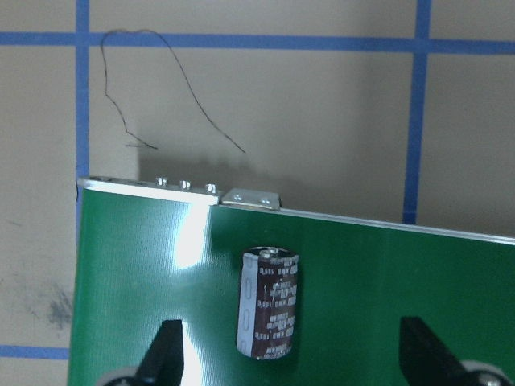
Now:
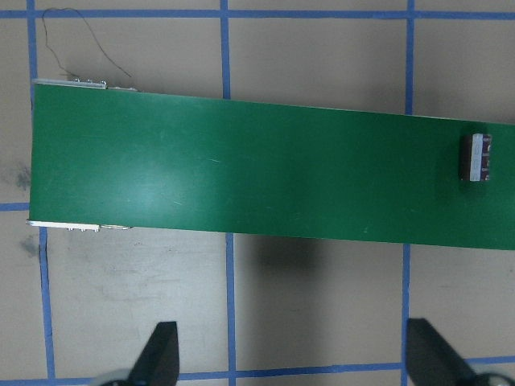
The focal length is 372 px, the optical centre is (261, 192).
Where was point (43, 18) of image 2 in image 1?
[101, 47]
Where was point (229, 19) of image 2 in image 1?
[430, 56]
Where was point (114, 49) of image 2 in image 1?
[220, 104]
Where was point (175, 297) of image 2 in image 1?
out of view
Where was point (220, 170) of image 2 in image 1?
hidden
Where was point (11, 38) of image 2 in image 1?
[49, 79]
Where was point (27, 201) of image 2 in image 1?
[66, 345]
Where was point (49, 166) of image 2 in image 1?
[103, 341]
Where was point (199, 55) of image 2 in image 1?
[368, 118]
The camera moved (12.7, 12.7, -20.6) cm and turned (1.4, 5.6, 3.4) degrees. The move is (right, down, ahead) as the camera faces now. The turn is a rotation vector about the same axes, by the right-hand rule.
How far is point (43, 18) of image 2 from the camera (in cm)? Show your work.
Match in image 1: (101, 47)
Lens distortion: small
Corrected for the turn = (101, 47) rotated by (-1.4, -5.6, -3.4) degrees = (49, 62)
Parallax in y = 62 - 18 = 44 px
Pixels from centre = 62 - 192 = -130 px
Depth = (focal length * move down - pixels from centre * move ahead) / parallax = (372 * 12.7 - (-130) * (-20.6)) / 44 = (4724.4 - 2678) / 44 = 2046.4 / 44 = 46.5 cm
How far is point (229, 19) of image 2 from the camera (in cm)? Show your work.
Match in image 1: (430, 56)
Lens distortion: small
Corrected for the turn = (430, 56) rotated by (-1.4, -5.6, -3.4) degrees = (379, 63)
Parallax in x = 379 - 229 = 150 px
Pixels from centre = 379 - 261 = 118 px
Depth = (focal length * move right - pixels from centre * move ahead) / parallax = (372 * 12.7 - 118 * (-20.6)) / 150 = (4724.4 - (-2430.8)) / 150 = 7155.2 / 150 = 47.7 cm
